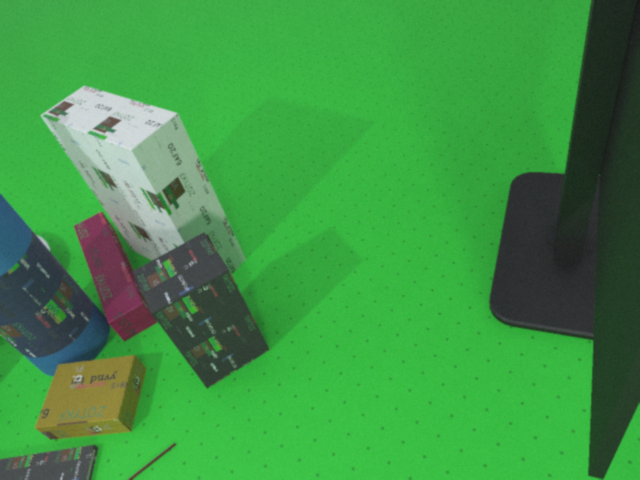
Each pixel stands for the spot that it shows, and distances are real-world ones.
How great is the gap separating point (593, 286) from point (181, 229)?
41.1 centimetres

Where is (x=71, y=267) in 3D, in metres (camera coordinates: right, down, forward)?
(-0.328, 0.036, 0.711)

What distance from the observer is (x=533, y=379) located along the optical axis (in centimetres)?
47.8

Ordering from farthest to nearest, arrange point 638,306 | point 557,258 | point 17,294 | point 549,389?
point 557,258 > point 17,294 > point 549,389 > point 638,306

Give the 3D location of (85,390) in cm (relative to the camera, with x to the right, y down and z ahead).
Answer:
(-23.3, 14.9, 53.5)

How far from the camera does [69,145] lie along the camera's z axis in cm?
57.0

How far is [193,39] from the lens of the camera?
3.694 ft

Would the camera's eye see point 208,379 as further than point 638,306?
Yes

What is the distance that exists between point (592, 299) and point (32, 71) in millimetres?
1199

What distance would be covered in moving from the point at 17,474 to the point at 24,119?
749mm

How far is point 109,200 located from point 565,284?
1.636 ft

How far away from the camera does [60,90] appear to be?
1.091m

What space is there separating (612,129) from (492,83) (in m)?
0.414

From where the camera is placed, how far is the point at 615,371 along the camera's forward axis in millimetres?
263

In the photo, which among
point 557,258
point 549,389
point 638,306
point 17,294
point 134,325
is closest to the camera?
point 638,306

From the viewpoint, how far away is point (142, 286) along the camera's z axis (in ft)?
1.545

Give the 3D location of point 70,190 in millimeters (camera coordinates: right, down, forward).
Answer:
(-387, -77, 836)

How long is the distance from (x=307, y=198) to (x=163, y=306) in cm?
30.2

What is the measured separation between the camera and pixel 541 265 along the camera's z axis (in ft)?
1.796

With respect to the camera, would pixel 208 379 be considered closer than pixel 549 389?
No

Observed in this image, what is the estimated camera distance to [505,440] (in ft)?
1.470

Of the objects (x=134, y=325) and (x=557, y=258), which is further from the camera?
(x=134, y=325)

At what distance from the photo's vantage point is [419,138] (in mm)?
745
